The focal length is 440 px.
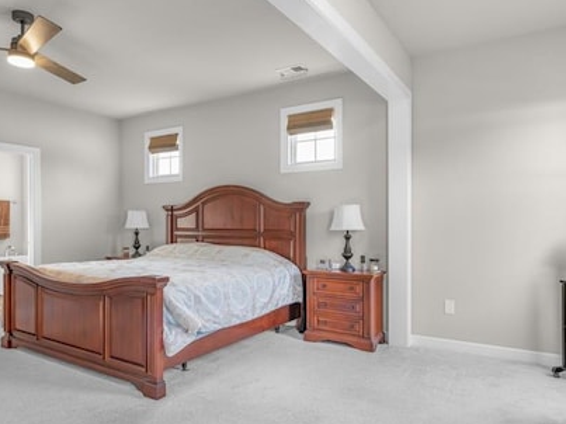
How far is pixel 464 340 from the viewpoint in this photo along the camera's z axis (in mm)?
3998

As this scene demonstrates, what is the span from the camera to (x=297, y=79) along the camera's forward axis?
4.84 metres

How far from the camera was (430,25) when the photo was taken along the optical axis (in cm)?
361

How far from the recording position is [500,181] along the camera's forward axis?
3.87 meters

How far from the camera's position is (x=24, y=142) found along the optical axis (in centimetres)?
522

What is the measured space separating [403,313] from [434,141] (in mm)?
1629

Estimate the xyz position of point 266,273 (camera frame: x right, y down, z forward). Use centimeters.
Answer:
(-17, 59, 418)

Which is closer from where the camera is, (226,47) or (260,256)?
(226,47)

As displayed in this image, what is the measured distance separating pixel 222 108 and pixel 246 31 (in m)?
1.95

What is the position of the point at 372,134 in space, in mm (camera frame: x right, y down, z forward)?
(892, -780, 4511)

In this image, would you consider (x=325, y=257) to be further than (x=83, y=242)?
No

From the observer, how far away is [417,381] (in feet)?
10.5

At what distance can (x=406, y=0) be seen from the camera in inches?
125

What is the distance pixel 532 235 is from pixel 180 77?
3673mm

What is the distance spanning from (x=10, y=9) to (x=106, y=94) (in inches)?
83.1

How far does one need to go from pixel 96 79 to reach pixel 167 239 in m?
2.14

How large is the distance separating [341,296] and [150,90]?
3.21 m

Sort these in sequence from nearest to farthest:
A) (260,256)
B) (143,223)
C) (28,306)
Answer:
(28,306), (260,256), (143,223)

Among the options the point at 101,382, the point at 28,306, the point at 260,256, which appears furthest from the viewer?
the point at 260,256

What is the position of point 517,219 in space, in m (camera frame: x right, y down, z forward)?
(1.95, 0.07, 3.81)

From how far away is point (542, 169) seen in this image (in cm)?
373

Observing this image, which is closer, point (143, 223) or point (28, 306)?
point (28, 306)

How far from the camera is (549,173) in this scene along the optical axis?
370 cm
